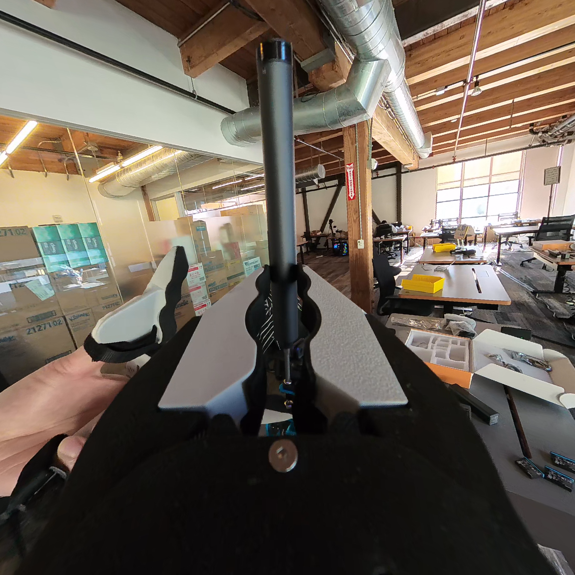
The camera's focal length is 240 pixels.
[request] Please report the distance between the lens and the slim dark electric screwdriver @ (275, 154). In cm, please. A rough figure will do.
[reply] 11 cm.
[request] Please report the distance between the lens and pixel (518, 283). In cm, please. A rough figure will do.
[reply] 418 cm.
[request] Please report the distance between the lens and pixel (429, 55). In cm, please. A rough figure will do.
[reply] 306 cm.
